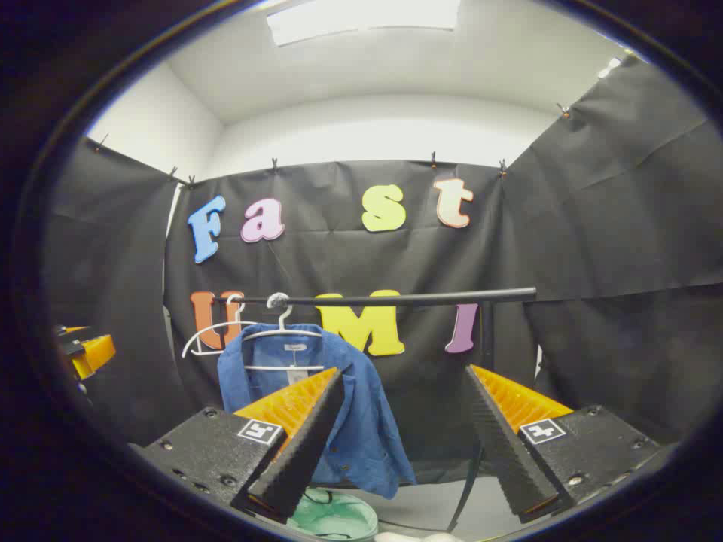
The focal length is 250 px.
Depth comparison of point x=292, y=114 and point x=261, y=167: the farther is point x=292, y=114.
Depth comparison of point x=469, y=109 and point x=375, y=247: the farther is point x=469, y=109.
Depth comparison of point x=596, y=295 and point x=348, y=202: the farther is point x=348, y=202.
